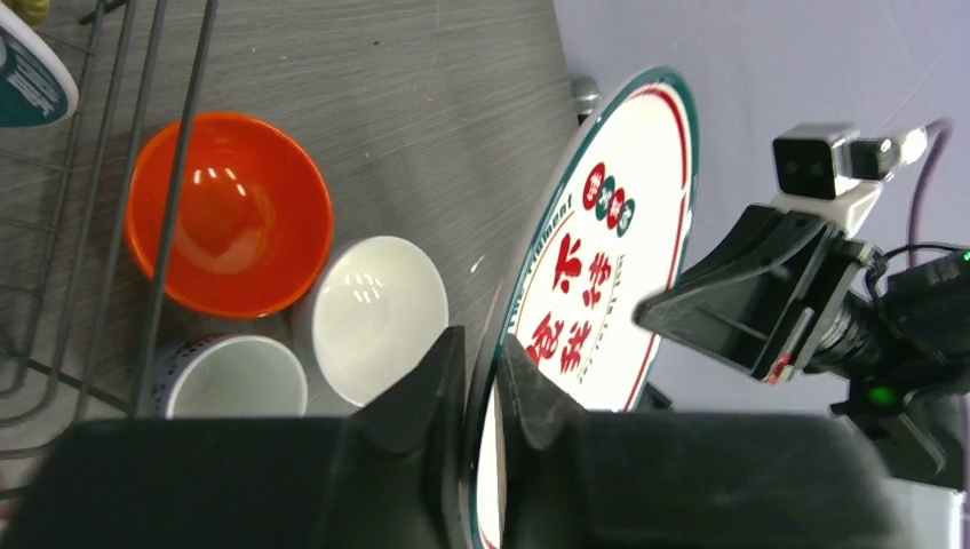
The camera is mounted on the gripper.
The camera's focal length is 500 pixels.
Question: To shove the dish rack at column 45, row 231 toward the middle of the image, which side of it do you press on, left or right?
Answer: left

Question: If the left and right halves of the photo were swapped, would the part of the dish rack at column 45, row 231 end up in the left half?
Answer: no

